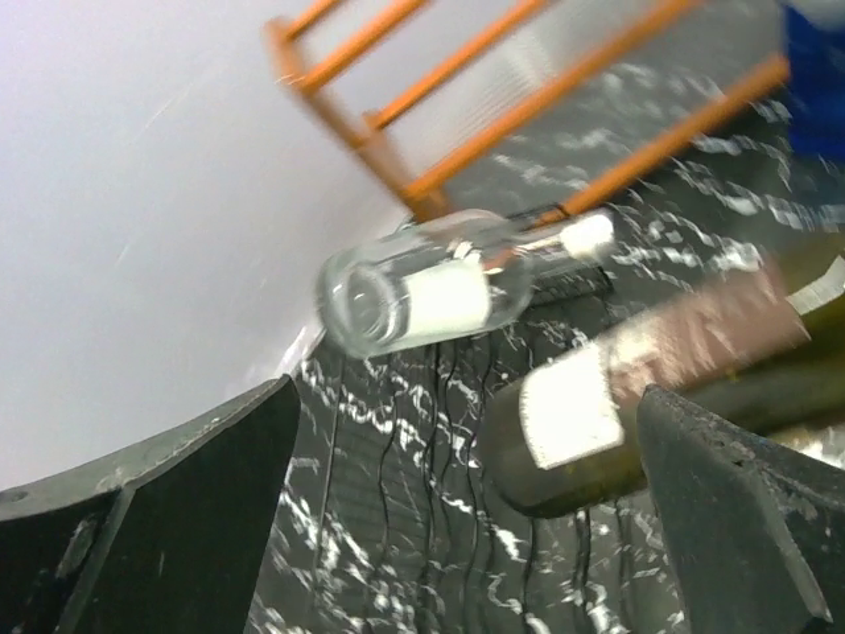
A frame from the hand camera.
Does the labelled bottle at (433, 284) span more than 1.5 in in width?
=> Yes.
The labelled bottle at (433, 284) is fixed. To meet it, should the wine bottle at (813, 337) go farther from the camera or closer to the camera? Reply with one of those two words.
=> Farther.
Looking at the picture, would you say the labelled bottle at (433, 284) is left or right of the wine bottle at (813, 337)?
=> Left.
